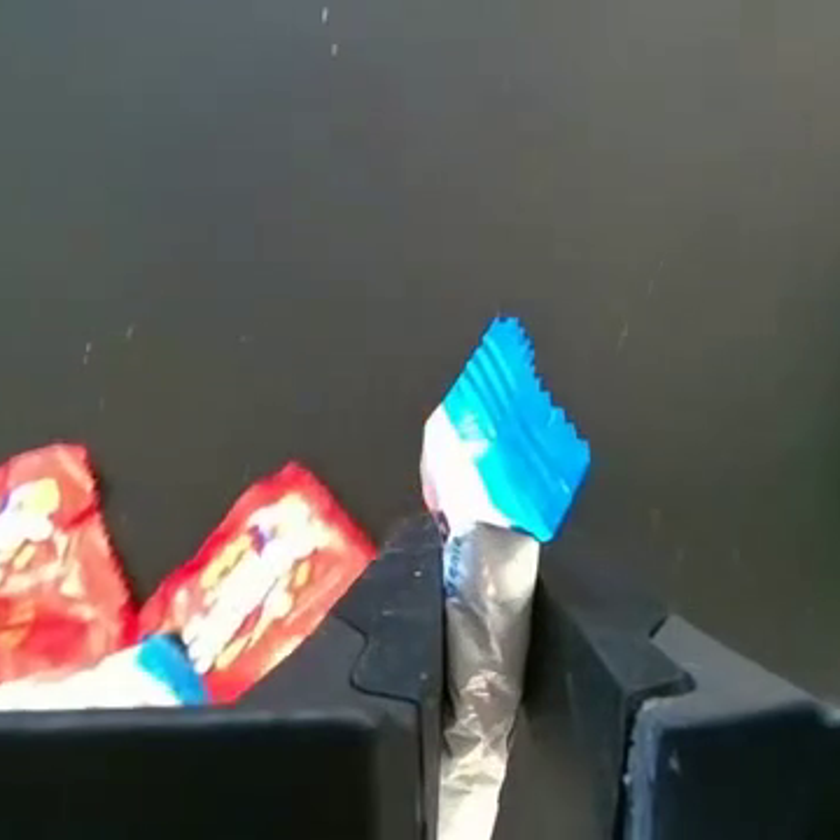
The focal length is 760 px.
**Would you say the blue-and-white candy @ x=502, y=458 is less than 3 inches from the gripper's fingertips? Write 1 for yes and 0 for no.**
1

